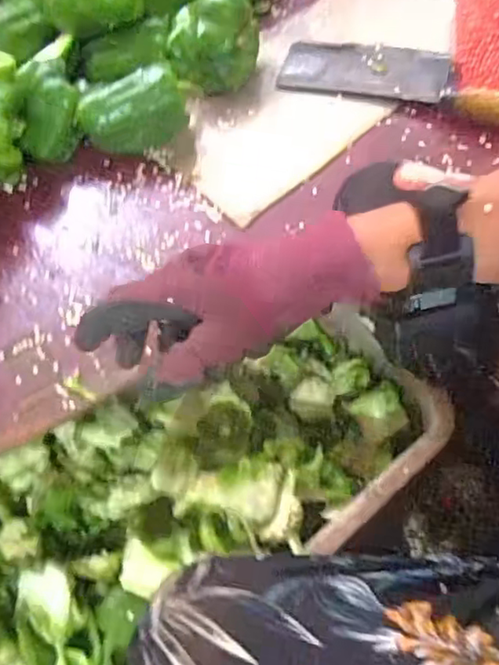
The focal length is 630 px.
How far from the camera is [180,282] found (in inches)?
13.74

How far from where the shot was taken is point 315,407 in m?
0.58

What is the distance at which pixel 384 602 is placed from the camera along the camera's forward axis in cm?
34.8

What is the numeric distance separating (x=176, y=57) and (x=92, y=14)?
90mm

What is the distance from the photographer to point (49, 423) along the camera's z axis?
48.6 centimetres

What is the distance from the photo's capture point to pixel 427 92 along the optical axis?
1.923ft

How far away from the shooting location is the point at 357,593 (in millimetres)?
349

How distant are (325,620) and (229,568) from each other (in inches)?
2.20

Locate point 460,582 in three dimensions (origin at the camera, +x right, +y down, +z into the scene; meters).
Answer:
(0.125, 0.146, 0.380)

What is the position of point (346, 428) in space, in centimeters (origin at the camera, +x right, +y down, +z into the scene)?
(9.1, 8.6, 59.0)

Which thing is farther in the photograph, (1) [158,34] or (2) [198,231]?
(1) [158,34]

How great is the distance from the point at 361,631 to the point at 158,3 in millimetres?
595

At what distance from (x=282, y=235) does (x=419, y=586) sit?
0.29 meters

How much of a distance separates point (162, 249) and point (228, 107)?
0.580 feet

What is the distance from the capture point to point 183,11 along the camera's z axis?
1.958ft

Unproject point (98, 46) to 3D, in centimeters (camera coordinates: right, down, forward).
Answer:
(-15.7, -30.0, 63.5)

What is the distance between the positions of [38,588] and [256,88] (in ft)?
1.60

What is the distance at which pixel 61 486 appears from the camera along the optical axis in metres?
0.57

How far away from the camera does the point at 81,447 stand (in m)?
0.58
